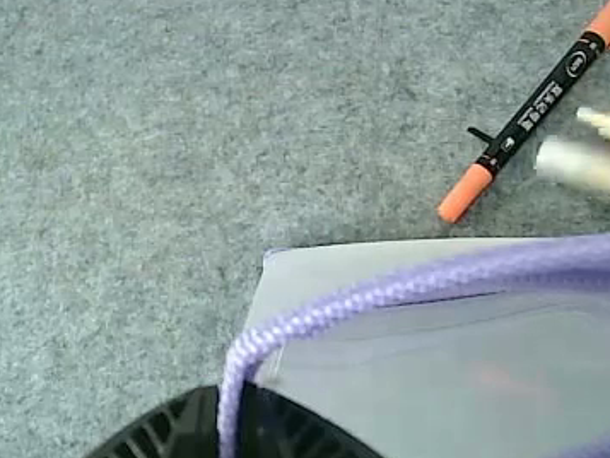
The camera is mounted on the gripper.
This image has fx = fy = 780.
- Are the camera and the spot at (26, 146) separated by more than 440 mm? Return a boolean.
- false
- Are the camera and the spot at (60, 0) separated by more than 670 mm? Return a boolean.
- false
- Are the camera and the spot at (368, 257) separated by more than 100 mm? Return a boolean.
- true
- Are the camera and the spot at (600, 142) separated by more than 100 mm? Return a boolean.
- true
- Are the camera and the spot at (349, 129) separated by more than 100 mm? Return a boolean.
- true
